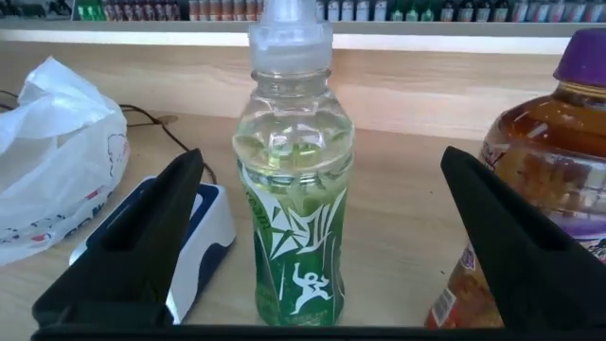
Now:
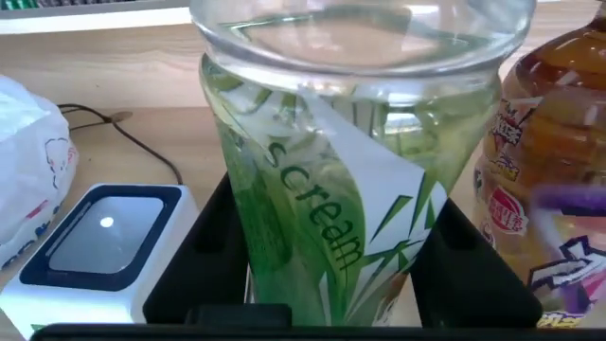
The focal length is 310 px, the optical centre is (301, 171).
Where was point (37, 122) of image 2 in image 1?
[104, 119]
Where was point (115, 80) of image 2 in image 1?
[167, 87]
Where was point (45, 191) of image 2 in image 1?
[103, 178]
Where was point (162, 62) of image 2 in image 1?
[210, 75]
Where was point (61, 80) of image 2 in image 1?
[122, 82]
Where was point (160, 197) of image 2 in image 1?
[200, 193]
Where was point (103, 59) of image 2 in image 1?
[160, 68]
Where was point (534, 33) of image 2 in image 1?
hidden
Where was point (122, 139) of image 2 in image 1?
[168, 140]
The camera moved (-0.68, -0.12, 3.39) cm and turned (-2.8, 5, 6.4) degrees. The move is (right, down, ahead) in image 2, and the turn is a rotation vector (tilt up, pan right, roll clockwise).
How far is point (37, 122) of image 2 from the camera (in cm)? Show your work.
In image 1: (104, 119)
Lens distortion: small
Corrected for the turn = (104, 119) rotated by (2.8, -5, -6.4) degrees = (56, 125)
Disparity in x = 56 - 37 = 19 px
Pixels from centre = 56 - 301 = -245 px
Depth = (focal length × move right - pixels from centre × move ahead) / disparity = (310 × (-0.68) - (-245) × 3.39) / 19 = (-210.8 - (-830.55)) / 19 = 619.75 / 19 = 32.6 cm
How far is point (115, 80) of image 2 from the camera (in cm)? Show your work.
In image 1: (167, 87)
Lens distortion: small
Corrected for the turn = (167, 87) rotated by (2.8, -5, -6.4) degrees = (121, 84)
Disparity in x = 121 - 115 = 6 px, too small to triangulate
Depth ≈ 51.6 cm
